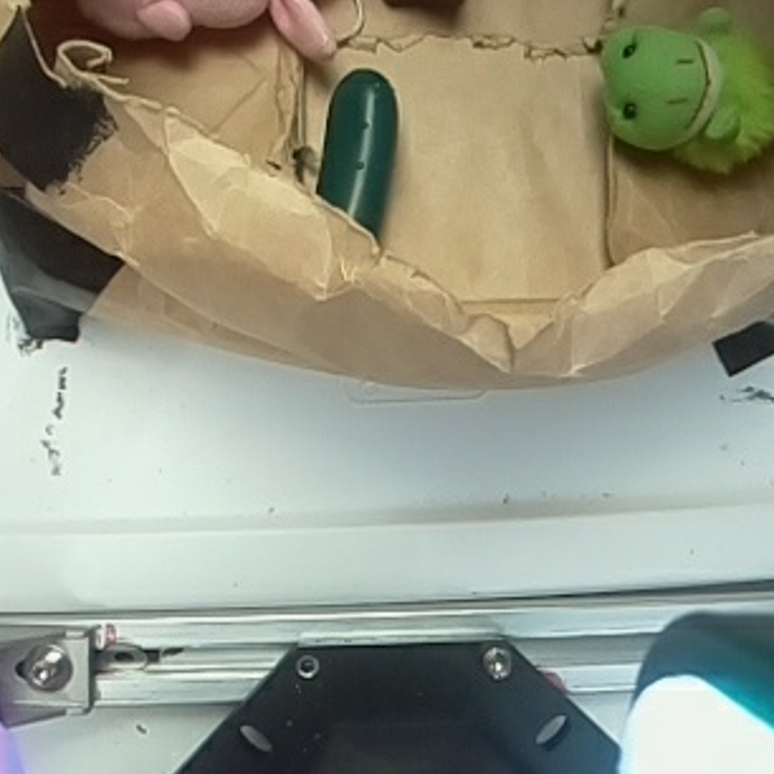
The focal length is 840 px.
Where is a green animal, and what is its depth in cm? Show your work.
Location: (701, 97)
Edge pixels: (617, 31), (765, 149)
Size in the image = √((765 - 617)² + (149 - 31)²) = 189 px
Real size ≈ 5.9 cm
Distance = focal length · real size / size in the image = 840 · 5.9 / 189 = 26.2 cm
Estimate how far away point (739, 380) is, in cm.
27.9
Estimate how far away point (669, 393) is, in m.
0.279
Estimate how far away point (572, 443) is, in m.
0.279
